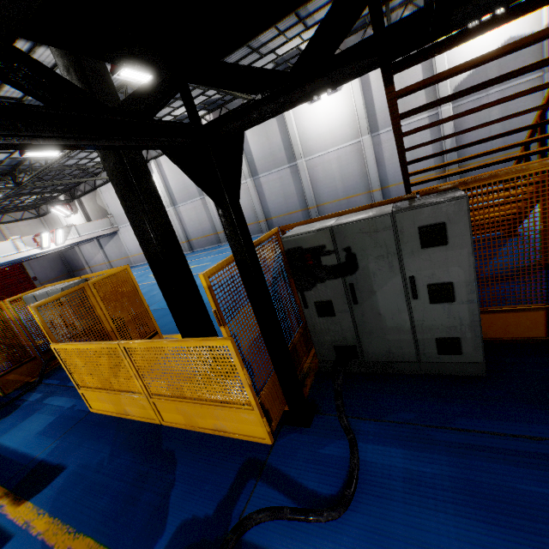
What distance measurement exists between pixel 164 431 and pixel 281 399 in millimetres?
1872

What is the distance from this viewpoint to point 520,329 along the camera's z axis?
3594 millimetres

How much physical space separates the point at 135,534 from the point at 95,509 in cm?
80

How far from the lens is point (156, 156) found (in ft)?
72.4

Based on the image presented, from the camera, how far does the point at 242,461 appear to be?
3229mm

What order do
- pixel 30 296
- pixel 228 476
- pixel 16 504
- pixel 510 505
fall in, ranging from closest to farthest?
pixel 510 505 → pixel 228 476 → pixel 16 504 → pixel 30 296

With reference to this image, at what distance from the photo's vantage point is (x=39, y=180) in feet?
72.5

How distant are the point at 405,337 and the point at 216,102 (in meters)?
19.5

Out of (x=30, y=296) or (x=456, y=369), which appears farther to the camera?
(x=30, y=296)

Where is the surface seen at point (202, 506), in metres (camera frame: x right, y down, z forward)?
(-0.75, 2.43, 2.88)

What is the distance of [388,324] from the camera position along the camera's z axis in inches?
139

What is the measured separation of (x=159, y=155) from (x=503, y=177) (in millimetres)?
23794

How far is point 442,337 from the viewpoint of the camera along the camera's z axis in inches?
130

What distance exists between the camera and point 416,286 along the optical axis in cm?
321

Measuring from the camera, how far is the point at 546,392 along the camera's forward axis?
2904mm

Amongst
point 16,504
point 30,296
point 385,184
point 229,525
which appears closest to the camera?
point 229,525

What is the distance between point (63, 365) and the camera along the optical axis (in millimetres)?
4887

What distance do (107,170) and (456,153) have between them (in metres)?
16.5

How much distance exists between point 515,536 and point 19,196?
34.2 metres

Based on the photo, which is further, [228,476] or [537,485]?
[228,476]

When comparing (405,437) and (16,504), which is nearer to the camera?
(405,437)

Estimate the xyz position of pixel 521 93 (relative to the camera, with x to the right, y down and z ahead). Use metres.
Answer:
(2.73, -1.99, 3.03)

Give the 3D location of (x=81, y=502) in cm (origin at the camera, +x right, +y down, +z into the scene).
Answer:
(-238, 281, 338)
